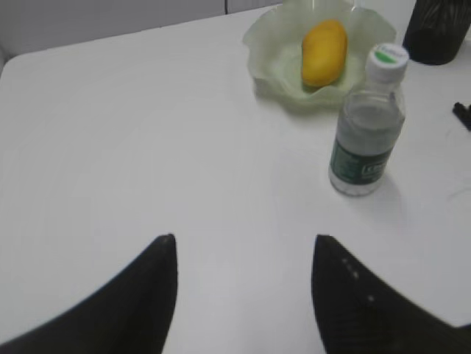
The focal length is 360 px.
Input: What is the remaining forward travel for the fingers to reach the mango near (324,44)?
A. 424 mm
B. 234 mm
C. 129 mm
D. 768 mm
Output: A
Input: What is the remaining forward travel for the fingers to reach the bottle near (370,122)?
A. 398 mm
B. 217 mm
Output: B
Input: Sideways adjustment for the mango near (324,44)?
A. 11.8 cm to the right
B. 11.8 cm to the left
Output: A
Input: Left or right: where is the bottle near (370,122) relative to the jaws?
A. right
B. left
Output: A
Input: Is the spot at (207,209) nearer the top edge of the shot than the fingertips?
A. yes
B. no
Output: A
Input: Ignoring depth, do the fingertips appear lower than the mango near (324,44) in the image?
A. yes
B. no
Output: A
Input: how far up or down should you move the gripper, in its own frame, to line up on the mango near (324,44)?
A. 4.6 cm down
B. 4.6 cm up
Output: B
